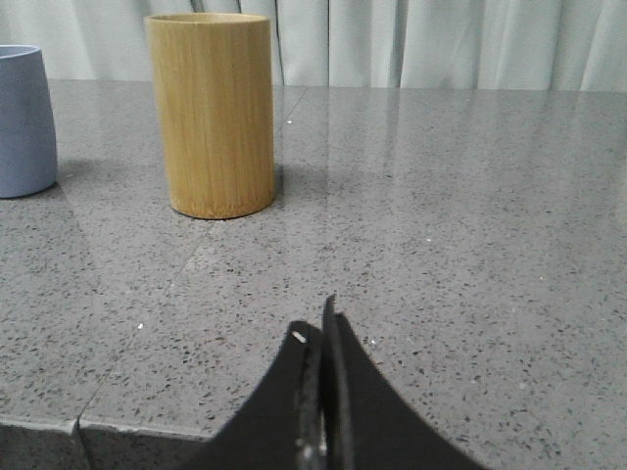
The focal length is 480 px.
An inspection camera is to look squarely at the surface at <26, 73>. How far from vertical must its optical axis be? 85 deg
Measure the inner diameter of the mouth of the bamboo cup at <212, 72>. 7.6 centimeters
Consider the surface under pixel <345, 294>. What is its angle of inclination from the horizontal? 0 deg
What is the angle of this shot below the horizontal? 29 deg
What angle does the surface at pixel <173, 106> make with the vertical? 0 deg
